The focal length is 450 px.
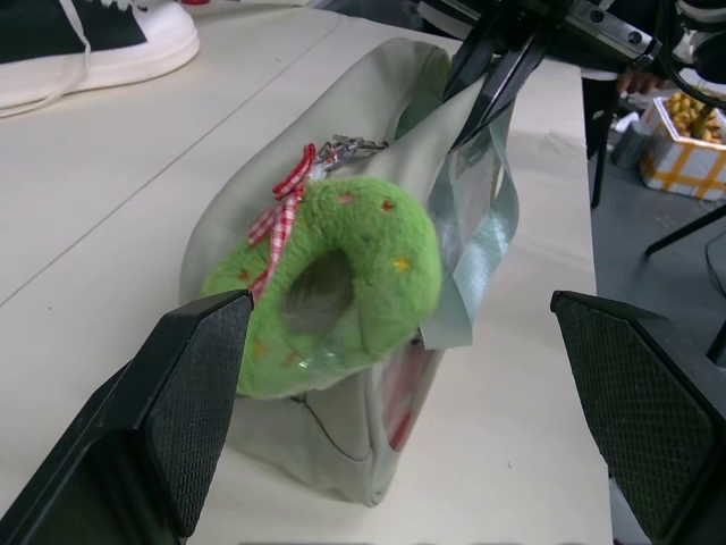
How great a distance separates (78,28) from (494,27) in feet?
1.44

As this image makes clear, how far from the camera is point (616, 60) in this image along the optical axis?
0.20 metres

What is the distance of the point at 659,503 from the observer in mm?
67

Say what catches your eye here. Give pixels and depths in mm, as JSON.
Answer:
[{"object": "plush", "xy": [351, 273], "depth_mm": 131}]

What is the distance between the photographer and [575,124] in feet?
1.83

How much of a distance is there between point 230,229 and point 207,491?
0.314 ft

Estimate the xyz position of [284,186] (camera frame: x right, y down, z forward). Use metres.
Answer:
(-0.024, -0.028, 0.141)

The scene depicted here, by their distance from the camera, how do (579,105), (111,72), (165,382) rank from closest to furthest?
(165,382), (111,72), (579,105)

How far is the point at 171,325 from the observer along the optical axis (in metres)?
0.08

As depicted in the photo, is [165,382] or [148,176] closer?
[165,382]

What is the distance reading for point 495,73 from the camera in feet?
0.66

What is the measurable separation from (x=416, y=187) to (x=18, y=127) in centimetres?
44.4

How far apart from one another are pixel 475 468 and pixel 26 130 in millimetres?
480

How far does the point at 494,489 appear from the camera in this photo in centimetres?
23.0

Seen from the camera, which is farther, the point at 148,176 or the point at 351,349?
the point at 148,176

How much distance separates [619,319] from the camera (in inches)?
3.11

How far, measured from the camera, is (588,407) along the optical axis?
0.289 ft

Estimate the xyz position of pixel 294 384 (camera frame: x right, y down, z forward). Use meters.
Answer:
(-0.020, 0.032, 0.132)
